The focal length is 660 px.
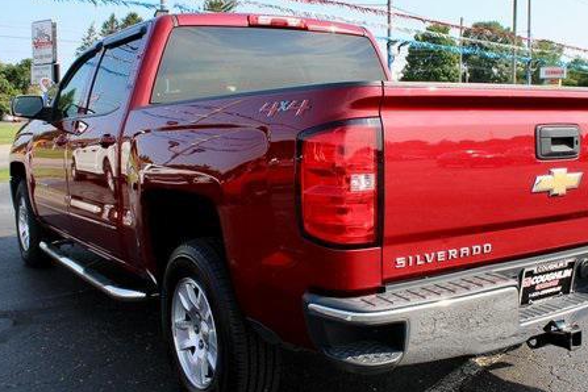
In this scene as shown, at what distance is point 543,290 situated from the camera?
296cm

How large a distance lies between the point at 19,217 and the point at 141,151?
3780 mm

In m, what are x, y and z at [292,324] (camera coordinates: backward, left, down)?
(-2.58, 0.00, 0.50)

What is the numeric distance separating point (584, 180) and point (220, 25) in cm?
243

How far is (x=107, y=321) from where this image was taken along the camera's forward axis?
4.82 meters

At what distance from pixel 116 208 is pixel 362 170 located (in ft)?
6.96

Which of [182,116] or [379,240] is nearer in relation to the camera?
[379,240]

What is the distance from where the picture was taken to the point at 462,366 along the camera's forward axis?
12.4 feet

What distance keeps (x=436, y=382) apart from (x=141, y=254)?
5.85 feet

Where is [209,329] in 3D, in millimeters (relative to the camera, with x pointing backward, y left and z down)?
(-3175, 399, 635)

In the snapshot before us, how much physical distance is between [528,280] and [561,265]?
9.5 inches

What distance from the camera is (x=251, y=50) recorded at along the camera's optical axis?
431cm

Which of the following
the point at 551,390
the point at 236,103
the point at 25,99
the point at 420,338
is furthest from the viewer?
the point at 25,99

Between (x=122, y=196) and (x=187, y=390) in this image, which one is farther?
(x=122, y=196)

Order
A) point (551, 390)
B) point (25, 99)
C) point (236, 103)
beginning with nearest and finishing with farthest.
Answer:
point (236, 103) < point (551, 390) < point (25, 99)

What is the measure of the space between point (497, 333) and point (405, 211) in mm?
617

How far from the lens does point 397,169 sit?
8.04 ft

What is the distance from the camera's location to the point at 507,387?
138 inches

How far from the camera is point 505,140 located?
2725mm

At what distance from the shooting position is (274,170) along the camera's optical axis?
2.54m

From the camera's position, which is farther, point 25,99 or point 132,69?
point 25,99

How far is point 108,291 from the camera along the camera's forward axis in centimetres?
395

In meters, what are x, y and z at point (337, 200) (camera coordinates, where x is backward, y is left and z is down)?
(-2.37, -0.16, 0.02)
